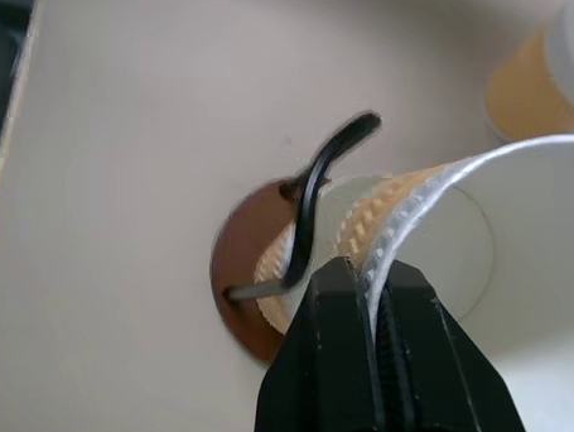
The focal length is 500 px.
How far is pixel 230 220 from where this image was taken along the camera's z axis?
0.890ft

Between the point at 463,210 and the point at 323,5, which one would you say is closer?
the point at 463,210

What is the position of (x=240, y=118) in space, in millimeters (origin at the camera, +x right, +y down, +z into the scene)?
(-27, -58, 296)

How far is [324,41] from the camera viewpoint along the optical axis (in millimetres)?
324

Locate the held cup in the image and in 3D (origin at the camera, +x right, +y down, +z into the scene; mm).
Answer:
(564, 331), at (69, 29, 121)

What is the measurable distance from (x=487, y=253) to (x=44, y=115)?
22.9 centimetres

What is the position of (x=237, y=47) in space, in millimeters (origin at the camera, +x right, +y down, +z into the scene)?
(-30, -102, 305)

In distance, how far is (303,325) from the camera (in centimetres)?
7.3

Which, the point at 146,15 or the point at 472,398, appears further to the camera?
the point at 146,15

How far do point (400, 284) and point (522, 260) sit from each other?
0.249ft

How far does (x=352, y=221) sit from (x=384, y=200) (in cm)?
1.7

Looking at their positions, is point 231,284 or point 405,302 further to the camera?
point 231,284

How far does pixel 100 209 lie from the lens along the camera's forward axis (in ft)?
0.859

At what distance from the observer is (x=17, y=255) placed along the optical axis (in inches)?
9.70

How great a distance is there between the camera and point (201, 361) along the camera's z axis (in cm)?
26.1

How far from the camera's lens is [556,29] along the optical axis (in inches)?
11.03

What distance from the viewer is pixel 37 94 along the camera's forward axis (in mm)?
265

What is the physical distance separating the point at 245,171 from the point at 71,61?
111mm
